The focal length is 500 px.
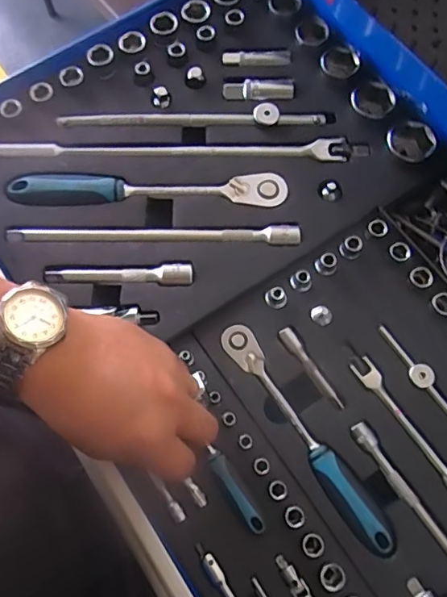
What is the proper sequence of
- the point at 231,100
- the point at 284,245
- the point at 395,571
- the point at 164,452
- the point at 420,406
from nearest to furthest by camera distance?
the point at 164,452 < the point at 395,571 < the point at 420,406 < the point at 284,245 < the point at 231,100

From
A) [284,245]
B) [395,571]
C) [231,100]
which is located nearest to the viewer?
[395,571]

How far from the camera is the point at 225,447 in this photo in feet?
1.185

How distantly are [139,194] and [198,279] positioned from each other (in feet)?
0.313

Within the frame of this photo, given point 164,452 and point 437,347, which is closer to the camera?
point 164,452

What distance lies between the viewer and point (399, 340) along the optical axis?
0.396 m

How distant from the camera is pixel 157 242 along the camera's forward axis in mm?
421

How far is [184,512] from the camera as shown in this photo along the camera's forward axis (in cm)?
35.1

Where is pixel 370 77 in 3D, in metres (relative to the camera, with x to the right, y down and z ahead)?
(0.132, -0.200, 0.459)

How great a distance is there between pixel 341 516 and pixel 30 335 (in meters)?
0.245

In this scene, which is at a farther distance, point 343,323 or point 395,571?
point 343,323

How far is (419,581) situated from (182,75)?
45.1 cm

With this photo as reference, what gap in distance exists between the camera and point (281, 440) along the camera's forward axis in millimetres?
371

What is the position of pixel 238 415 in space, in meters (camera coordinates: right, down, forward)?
(0.011, 0.087, 0.372)

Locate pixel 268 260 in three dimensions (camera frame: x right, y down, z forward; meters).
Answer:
(0.037, -0.031, 0.413)

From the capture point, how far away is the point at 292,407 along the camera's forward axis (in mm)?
382

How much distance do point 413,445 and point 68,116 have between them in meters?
0.405

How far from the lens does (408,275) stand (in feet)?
1.336

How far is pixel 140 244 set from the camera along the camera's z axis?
1.376 feet

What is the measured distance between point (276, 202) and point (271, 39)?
173 mm

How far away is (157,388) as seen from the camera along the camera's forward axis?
0.290 m

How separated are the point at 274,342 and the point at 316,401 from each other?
0.055m
